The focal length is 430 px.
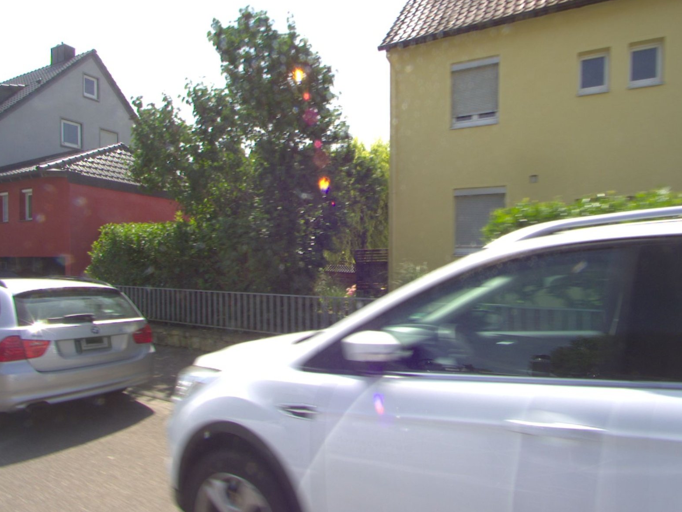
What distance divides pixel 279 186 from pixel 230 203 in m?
2.96

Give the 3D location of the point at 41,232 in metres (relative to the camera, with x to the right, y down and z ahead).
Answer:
(-11.16, -0.86, 16.13)

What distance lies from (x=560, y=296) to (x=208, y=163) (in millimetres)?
7831

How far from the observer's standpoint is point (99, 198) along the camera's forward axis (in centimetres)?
1620

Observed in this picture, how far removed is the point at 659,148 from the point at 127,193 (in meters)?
17.2

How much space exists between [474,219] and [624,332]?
7.31 metres

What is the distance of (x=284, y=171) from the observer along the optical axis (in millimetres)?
7008

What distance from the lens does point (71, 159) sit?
16.4 metres

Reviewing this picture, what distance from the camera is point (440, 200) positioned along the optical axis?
9.73m

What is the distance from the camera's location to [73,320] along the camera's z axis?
14.0 ft

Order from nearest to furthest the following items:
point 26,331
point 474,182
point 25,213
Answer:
point 26,331, point 474,182, point 25,213

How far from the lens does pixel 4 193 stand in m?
17.6

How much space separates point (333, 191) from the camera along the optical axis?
7.47m

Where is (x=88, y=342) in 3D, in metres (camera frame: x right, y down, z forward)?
(-2.54, 0.84, 4.34)

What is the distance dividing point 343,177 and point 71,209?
12.0 meters

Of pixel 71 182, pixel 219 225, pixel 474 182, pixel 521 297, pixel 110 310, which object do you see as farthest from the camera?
pixel 71 182

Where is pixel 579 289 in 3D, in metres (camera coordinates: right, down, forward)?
(0.83, 0.11, 1.48)

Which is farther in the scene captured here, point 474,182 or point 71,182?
point 71,182

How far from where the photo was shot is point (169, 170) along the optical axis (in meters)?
7.92

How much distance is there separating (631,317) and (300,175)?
5189 millimetres

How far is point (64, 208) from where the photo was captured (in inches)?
608

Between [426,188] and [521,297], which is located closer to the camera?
[521,297]
